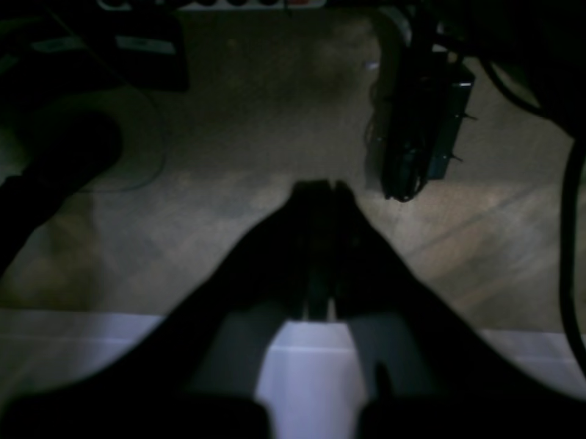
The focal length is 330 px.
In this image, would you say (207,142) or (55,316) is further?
(55,316)

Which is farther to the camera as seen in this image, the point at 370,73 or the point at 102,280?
the point at 102,280

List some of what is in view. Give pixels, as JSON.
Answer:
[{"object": "white desk", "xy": [39, 365]}]

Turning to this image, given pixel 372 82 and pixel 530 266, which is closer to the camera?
pixel 372 82

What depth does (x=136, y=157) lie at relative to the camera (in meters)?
0.742

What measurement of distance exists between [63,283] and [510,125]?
1.275m

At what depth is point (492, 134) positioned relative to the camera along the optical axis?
2.115ft

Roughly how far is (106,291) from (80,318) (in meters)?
0.109

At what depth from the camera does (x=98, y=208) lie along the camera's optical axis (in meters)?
0.847

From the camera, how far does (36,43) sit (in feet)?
1.892

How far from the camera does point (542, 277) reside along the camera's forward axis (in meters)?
0.898

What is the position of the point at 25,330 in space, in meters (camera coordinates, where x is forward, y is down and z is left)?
(1.017, 0.327, 0.786)

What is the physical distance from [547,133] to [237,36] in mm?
630

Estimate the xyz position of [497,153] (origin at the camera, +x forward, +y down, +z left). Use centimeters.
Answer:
(67.2, -13.9, -43.1)

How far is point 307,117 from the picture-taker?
25.48 inches

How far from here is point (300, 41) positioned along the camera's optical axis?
1.843 ft

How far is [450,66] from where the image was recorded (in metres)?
0.524

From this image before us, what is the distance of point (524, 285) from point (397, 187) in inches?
23.04
